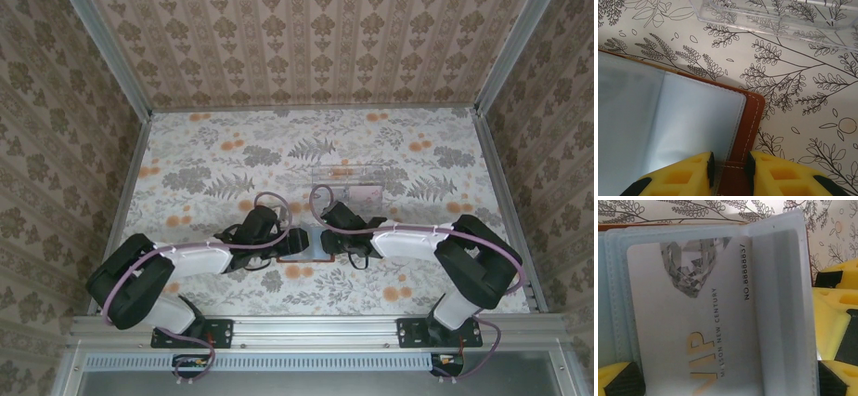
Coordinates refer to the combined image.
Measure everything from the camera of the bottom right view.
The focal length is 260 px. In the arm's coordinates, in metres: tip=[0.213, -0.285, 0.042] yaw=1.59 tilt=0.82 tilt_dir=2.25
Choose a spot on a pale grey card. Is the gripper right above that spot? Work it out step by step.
Pale grey card: pixel (698, 330)
Where the gripper would land: (710, 367)
Error right in the image ~ -0.004 m
Error up in the image ~ 0.014 m
Image right, in the arm's axes = (cos(yaw), sin(yaw)) = (cos(1.59), sin(1.59)) = (-0.019, 1.000)
Image up, in the arm's axes = (-sin(yaw), cos(yaw)) = (-1.000, -0.019)
Move = error right * image right + error up * image up = -0.004 * (-0.019, 1.000) + 0.014 * (-1.000, -0.019) = (-0.014, -0.004) m
Target = tip + move = (0.213, -0.285) + (-0.014, -0.004) = (0.199, -0.289) m
Length of the move = sqrt((-0.014)**2 + (-0.004)**2) = 0.015 m
Lined up (within 0.02 m)? 0.015 < 0.02, so yes
